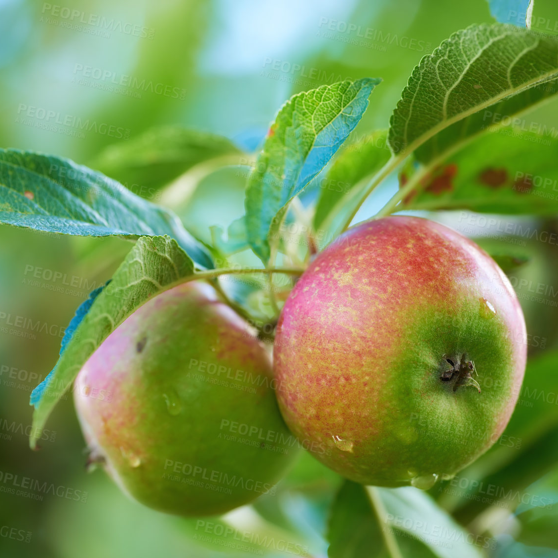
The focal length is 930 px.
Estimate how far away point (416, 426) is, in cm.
22.8
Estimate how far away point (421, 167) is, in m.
0.296
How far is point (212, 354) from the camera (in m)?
0.266
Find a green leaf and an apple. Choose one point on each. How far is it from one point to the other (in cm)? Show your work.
Green leaf: at (26, 198), depth ≈ 24.8 cm
Apple: at (399, 354), depth ≈ 22.6 cm
Difference in the image plane ≈ 10.5 cm
Depth difference = 24.8 - 22.6 = 2.2 cm
Straight-line distance = sqrt(difference in the image plane^2 + depth difference^2) = sqrt(10.5^2 + 2.2^2) = 10.7 cm
